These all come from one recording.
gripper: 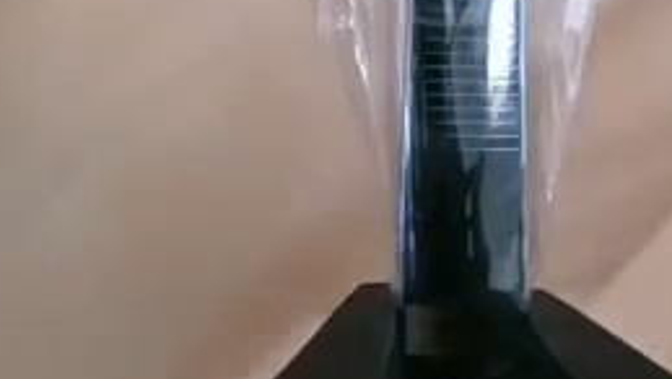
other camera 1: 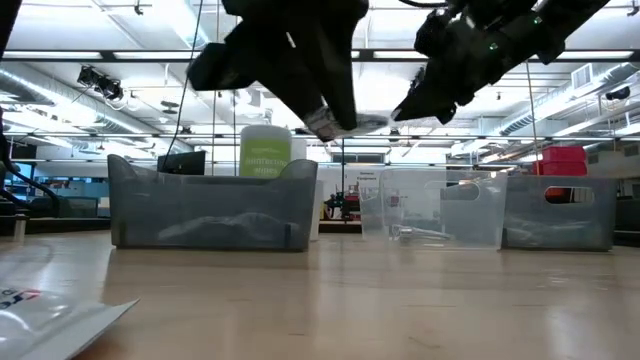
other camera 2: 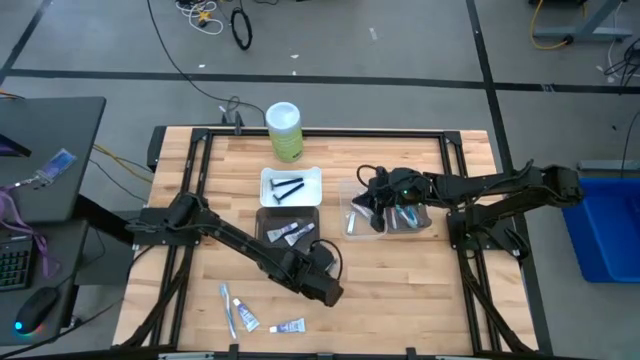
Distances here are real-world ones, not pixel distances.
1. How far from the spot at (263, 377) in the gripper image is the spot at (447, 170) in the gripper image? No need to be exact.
~11cm
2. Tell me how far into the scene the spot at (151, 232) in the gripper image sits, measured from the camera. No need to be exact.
~18cm
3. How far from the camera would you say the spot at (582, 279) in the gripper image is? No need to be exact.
~20cm
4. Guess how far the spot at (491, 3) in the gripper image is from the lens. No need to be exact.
~9cm
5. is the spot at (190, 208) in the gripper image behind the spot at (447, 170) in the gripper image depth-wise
Yes
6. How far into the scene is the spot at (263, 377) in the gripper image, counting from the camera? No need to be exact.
~19cm
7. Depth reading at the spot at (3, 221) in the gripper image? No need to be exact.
~18cm
